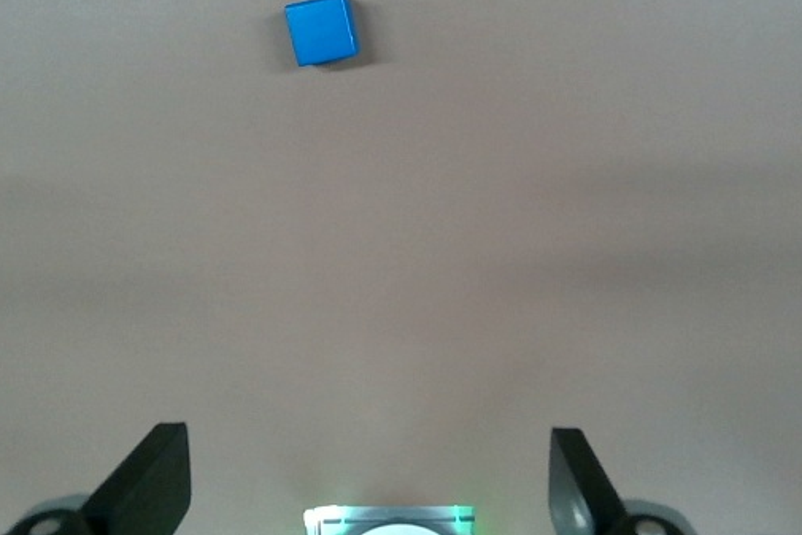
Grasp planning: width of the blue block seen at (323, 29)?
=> Probably around 5 cm.
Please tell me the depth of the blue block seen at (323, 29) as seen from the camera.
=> It's about 50 cm away.
